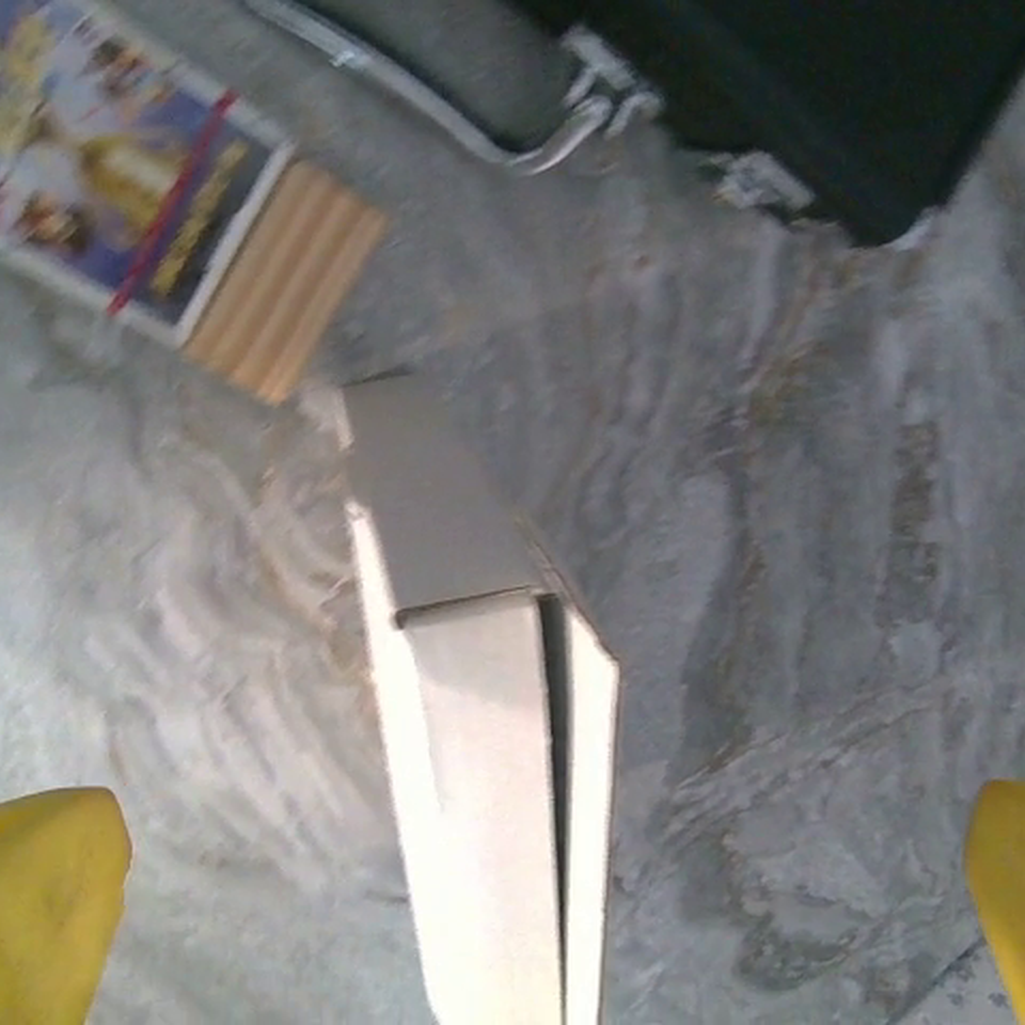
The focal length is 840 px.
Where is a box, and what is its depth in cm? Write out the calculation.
Position in the image: (39, 133)
Endpoints: (27, 271), (147, 40)
Size in the image = sqrt((147 - 27)**2 + (271 - 40)**2) = 260 px
Real size ~ 6.0 cm
Distance from the camera = focal length * real size / size in the image = 840 * 6.0 / 260 = 19.4 cm
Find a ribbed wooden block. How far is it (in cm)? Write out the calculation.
Position in the image: (310, 244)
Endpoints: (230, 380), (343, 186)
Size in the image = sqrt((343 - 230)**2 + (380 - 186)**2) = 225 px
Real size ~ 6.0 cm
Distance from the camera = focal length * real size / size in the image = 840 * 6.0 / 225 = 22.4 cm
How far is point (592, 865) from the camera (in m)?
0.169
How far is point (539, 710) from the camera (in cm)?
15.8
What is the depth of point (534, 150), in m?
0.239
